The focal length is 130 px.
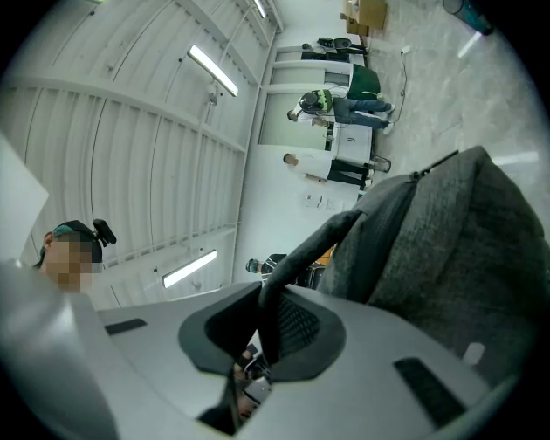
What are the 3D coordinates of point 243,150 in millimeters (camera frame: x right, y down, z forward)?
(-685, -1511, 2621)

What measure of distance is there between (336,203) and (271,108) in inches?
105.89

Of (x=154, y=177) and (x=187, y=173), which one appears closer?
(x=154, y=177)

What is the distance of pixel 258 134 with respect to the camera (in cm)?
273.2

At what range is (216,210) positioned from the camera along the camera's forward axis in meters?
2.59

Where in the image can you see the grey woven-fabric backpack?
[432, 251]

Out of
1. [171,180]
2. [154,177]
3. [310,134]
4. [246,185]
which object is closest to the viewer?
[154,177]

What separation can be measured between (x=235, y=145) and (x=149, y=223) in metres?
2.00

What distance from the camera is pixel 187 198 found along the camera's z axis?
1.81 meters

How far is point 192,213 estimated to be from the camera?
1.84m

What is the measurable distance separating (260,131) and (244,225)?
7.641 feet

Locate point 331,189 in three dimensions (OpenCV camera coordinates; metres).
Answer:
(1.108, -0.592, 2.448)

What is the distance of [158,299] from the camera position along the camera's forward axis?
1485mm

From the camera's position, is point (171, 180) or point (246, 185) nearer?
point (171, 180)

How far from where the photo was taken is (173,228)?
1666 mm

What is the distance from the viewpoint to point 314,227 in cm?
266.7

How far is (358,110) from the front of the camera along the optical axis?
4.144 feet

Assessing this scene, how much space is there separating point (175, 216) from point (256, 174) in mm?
1893
